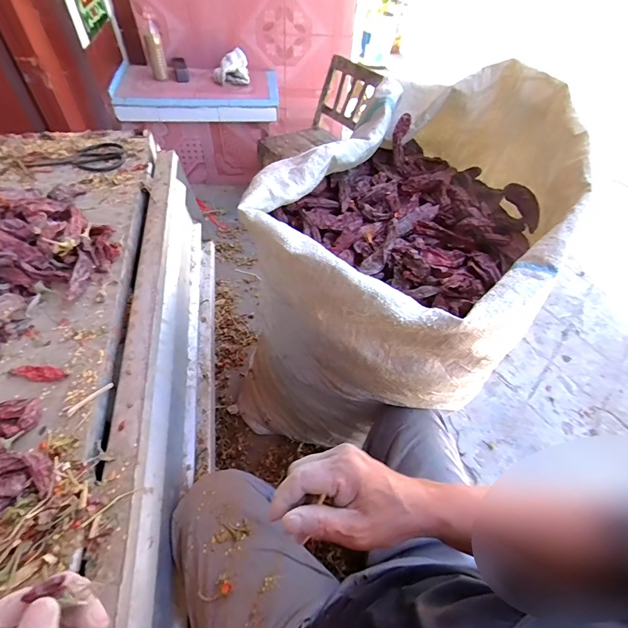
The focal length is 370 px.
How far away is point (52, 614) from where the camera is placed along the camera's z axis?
23.5 centimetres

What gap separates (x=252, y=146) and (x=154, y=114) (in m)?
0.37

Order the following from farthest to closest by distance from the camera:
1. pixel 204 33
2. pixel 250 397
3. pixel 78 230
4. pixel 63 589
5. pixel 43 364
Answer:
1. pixel 204 33
2. pixel 250 397
3. pixel 78 230
4. pixel 43 364
5. pixel 63 589

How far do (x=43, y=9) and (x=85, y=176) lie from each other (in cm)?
80.1

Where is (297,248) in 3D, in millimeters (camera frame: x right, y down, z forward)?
(-18, -72, 405)

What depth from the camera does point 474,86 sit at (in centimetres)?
60.9

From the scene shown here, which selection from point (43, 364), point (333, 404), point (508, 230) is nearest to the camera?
point (43, 364)

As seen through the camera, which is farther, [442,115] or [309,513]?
[442,115]

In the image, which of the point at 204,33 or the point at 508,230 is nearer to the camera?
the point at 508,230

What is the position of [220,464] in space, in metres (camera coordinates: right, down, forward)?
(-0.242, 0.389, 0.952)

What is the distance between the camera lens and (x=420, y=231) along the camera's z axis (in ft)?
1.97

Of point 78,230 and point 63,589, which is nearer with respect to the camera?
point 63,589

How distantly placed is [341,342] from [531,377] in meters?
1.01

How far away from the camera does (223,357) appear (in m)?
1.16

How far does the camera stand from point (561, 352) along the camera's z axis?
4.169 feet

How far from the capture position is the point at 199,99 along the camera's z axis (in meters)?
1.36

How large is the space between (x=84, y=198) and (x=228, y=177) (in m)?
1.02

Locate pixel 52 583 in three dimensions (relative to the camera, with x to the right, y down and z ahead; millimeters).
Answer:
(-171, 177, 242)

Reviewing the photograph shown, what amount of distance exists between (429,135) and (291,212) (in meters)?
0.35

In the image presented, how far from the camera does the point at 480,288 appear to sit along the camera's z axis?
56.4 cm

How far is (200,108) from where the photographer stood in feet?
4.51

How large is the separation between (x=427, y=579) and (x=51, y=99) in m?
1.57

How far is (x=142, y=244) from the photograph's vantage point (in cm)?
63.4
